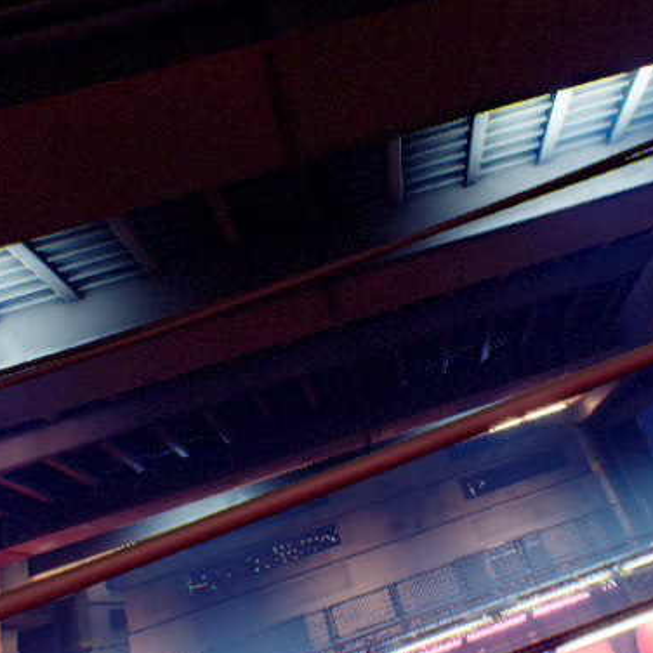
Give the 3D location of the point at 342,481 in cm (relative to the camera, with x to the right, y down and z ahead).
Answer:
(3, 27, 95)

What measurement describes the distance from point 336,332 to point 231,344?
15.8ft

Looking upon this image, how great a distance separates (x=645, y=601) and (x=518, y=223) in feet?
25.2

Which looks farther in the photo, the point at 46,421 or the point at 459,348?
the point at 459,348

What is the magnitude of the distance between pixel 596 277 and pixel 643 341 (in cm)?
363

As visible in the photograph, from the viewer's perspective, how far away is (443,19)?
7187mm

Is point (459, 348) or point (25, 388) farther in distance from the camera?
point (459, 348)

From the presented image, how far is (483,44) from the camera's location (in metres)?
7.64

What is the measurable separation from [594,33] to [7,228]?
351 inches

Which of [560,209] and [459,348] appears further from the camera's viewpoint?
[459,348]

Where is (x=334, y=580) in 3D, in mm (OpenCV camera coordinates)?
(723, 18110, 39112)

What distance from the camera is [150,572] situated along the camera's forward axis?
41.1 meters

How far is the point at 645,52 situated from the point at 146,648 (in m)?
43.7

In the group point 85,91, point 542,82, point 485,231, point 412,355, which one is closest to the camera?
point 85,91

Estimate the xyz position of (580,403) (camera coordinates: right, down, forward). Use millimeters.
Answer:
(13464, 4050, 27856)

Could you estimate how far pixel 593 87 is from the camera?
11.1 metres

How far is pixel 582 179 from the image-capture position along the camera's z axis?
10.2 ft

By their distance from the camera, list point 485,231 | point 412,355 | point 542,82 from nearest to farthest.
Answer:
point 542,82
point 485,231
point 412,355

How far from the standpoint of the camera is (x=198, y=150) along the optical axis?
26.4 feet

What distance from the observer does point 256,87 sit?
7414 mm

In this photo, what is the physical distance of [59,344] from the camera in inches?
466

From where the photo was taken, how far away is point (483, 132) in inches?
429

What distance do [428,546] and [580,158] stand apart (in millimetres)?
33161
